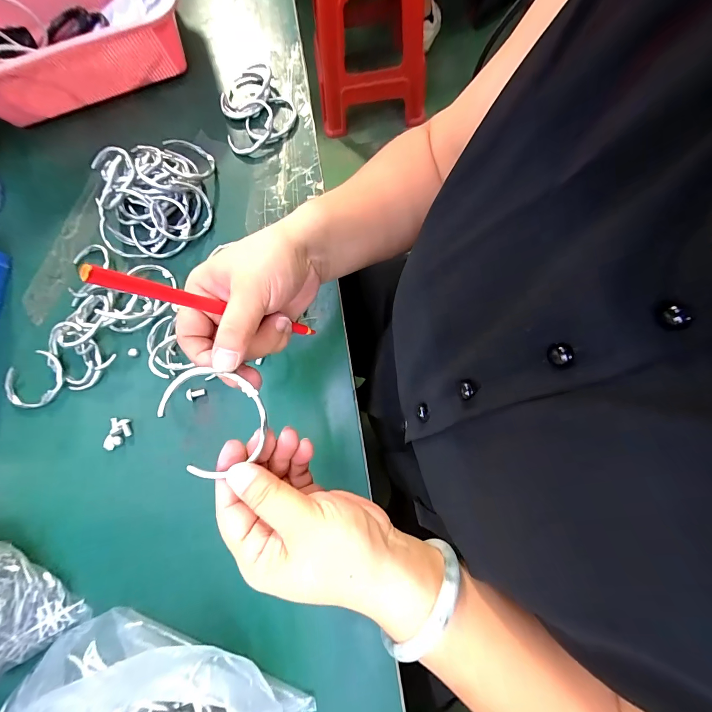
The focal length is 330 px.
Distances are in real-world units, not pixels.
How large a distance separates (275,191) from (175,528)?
37.9cm

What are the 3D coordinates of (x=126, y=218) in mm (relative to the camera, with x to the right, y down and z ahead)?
(-261, -156, 377)

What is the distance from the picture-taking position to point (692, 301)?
0.394ft

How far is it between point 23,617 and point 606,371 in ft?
1.566

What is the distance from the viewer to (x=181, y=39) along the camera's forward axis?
0.416 meters

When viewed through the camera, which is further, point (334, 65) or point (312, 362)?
point (334, 65)

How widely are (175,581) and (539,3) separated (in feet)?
1.707

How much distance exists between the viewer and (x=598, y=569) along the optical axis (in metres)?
0.142

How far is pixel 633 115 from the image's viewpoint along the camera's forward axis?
141 mm

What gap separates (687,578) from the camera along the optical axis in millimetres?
120

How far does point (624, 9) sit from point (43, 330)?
0.541m

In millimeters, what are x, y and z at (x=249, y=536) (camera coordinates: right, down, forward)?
(-59, 100, 184)

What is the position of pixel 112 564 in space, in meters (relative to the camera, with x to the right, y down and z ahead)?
(-0.235, 0.202, 0.321)

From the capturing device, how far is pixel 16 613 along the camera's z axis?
0.287m

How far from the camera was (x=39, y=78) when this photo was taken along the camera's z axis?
38.5cm

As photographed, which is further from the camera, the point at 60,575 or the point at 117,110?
the point at 117,110

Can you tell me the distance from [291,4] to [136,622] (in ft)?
2.492

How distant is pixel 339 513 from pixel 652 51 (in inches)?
9.92

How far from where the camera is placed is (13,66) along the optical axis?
36.6 cm

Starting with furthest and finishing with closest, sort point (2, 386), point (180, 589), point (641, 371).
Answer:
point (2, 386)
point (180, 589)
point (641, 371)

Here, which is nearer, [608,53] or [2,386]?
[608,53]

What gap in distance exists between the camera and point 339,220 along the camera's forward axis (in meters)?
0.247

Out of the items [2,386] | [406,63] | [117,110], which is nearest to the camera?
[2,386]
